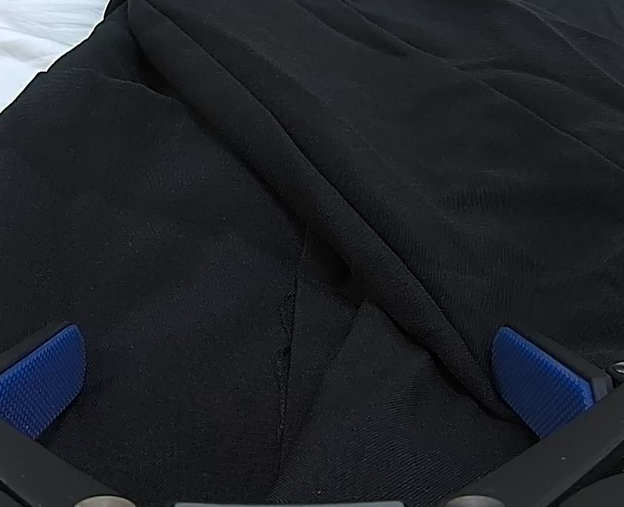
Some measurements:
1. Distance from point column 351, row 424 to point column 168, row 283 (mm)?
Approx. 63mm.
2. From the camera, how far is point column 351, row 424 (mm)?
Approx. 121mm.
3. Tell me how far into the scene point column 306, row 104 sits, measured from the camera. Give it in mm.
Approx. 173mm.
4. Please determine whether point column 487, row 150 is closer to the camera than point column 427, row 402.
No.
